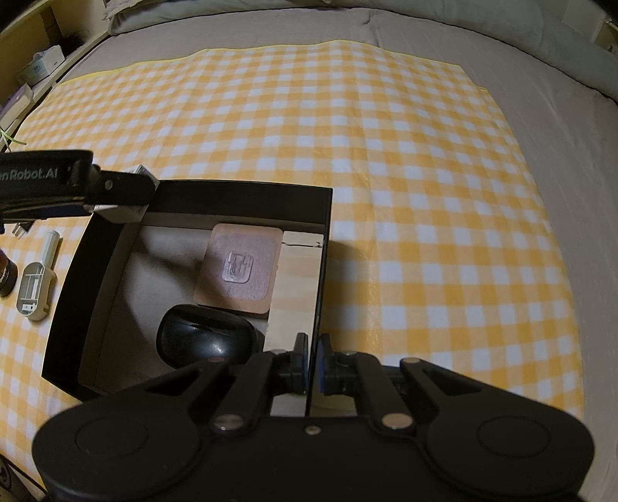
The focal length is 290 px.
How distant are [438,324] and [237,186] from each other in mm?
194

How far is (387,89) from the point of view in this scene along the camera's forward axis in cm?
35.4

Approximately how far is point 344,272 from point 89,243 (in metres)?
0.218

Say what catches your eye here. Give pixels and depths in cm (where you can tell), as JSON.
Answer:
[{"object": "dark rounded case", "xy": [208, 340], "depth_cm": 17.9}, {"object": "beige holder", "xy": [34, 291]}, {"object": "open black box", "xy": [128, 247], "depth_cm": 23.4}]

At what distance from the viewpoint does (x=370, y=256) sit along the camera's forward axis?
245 millimetres

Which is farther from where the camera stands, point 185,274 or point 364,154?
point 364,154

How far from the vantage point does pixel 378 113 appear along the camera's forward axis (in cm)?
32.8

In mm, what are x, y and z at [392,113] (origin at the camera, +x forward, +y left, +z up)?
(329, -100, 197)

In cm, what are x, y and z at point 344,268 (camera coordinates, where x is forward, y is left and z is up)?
(24.0, -2.4, -0.3)

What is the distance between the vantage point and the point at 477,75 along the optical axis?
420 millimetres

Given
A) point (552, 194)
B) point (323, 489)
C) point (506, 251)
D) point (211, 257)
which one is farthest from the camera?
point (552, 194)

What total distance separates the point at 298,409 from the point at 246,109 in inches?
13.81

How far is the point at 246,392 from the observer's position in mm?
66

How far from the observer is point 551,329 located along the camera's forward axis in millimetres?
215

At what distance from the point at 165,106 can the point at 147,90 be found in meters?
0.100

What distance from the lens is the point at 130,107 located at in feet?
1.164

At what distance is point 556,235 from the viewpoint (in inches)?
10.43
